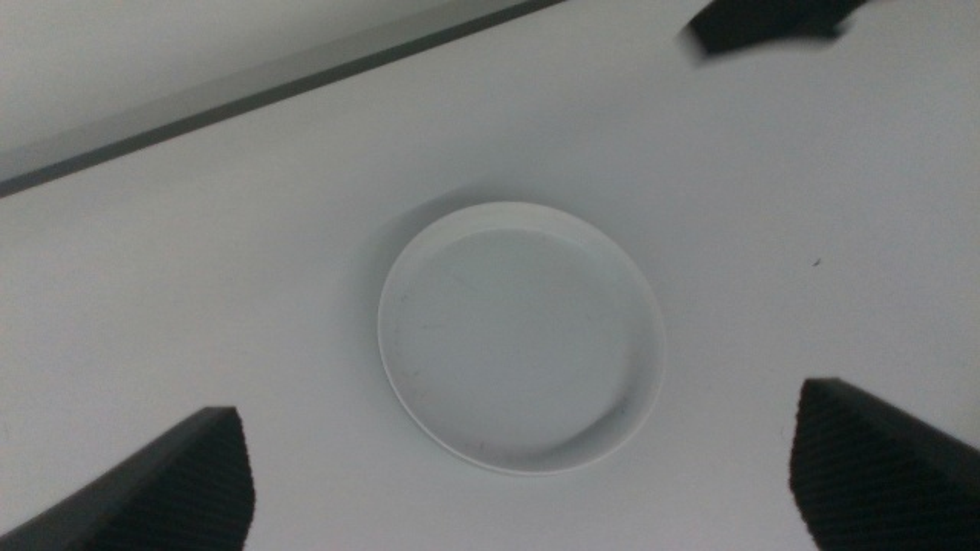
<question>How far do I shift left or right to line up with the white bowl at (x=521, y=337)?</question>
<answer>Right 1.7 centimeters.</answer>
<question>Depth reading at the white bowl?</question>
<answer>About 45.8 centimeters.</answer>
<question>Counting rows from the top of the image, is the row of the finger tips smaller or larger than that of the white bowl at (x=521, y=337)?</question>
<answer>Larger.</answer>
